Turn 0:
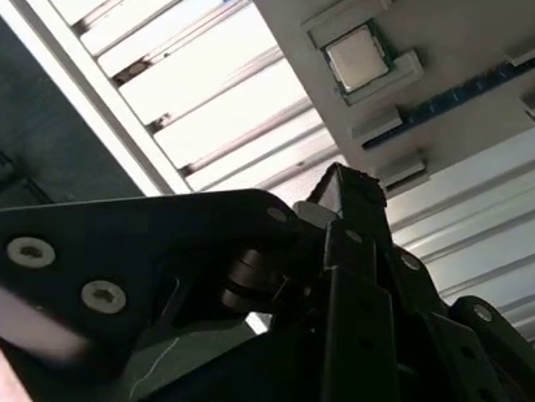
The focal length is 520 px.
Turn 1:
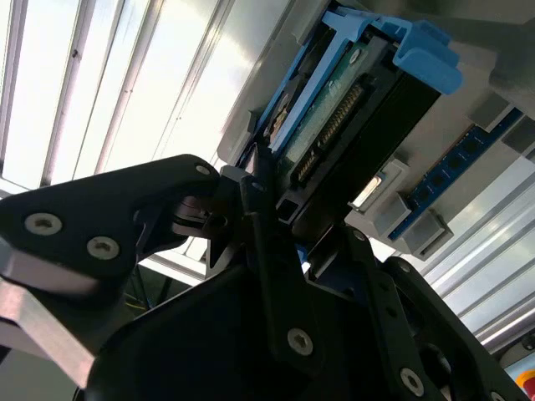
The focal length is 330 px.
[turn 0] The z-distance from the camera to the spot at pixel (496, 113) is 0.342 m.
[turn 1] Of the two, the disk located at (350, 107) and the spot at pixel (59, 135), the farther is the spot at pixel (59, 135).
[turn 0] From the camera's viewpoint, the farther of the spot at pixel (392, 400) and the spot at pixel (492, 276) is the spot at pixel (492, 276).
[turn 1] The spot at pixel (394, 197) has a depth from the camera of 0.276 m.
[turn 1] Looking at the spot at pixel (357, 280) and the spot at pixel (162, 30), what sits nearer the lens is the spot at pixel (357, 280).
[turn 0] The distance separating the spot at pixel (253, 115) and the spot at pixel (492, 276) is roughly 0.236 m.
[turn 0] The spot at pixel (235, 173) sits 0.400 m from the camera.
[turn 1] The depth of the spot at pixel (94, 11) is 0.221 m.
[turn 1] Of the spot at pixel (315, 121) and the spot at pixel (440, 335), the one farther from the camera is the spot at pixel (315, 121).
